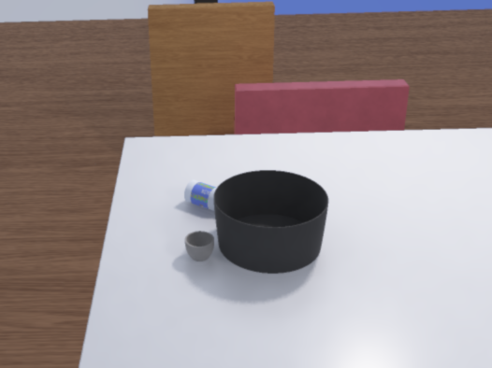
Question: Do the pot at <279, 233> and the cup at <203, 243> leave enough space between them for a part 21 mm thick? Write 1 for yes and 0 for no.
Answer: 0

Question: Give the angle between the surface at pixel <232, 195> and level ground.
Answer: 86 degrees

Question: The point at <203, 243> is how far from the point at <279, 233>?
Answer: 160 mm

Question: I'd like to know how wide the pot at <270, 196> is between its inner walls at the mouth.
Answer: 193 mm

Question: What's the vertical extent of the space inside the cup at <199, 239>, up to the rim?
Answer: 31 mm

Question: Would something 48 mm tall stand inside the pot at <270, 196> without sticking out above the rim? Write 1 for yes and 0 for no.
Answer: 1

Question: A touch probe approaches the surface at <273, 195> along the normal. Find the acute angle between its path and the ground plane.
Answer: 5 degrees

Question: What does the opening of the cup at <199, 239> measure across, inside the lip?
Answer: 45 mm

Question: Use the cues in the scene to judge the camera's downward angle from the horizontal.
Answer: 29 degrees

